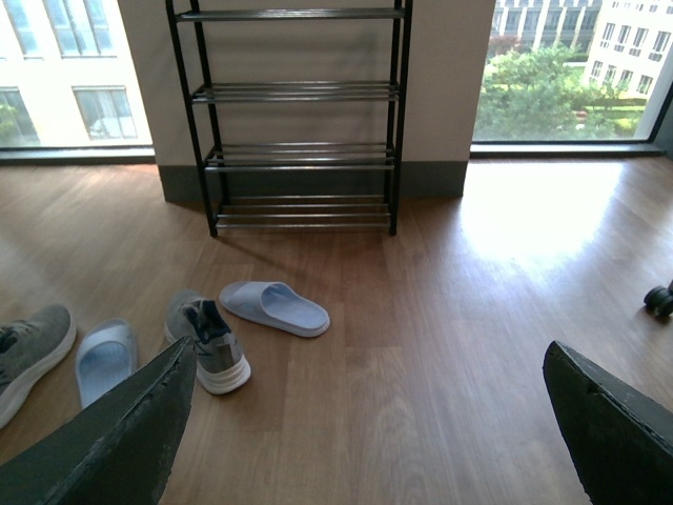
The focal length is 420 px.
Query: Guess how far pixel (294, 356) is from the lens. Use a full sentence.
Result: In camera coordinates, pixel (294, 356) has a depth of 0.778 m.
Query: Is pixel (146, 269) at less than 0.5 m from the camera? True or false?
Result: false
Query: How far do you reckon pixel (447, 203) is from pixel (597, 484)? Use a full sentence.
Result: The straight-line distance between pixel (447, 203) and pixel (597, 484) is 1.292 m.
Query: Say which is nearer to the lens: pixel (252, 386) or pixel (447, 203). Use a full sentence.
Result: In this photo, of pixel (252, 386) and pixel (447, 203), the one closer to the camera is pixel (252, 386).
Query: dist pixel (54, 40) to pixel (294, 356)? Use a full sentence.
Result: Measured in 3D, the distance from pixel (54, 40) to pixel (294, 356) is 1.521 m.
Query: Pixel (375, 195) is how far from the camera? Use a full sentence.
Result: The image puts pixel (375, 195) at a depth of 1.377 m.
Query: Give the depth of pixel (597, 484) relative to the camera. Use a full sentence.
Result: Measured from the camera, pixel (597, 484) is 0.081 m away.
